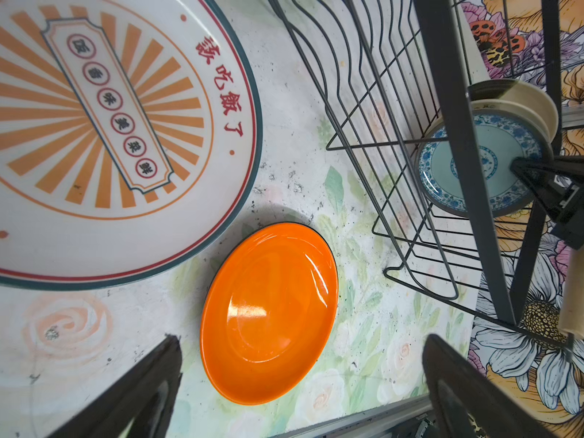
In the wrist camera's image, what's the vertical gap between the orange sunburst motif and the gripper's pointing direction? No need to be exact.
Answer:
0.06 meters up
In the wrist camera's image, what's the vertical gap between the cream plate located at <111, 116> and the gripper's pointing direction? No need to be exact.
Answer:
0.07 meters up
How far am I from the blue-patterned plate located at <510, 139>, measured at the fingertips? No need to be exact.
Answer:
0.36 meters
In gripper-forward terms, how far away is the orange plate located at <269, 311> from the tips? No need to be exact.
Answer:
0.11 meters
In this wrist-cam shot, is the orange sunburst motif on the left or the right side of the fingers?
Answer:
left
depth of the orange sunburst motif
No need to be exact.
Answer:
0.12 meters
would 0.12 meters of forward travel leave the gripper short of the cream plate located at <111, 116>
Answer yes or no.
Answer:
no
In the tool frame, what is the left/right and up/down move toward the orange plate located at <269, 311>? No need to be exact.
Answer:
0.03 meters left / 0.10 meters down
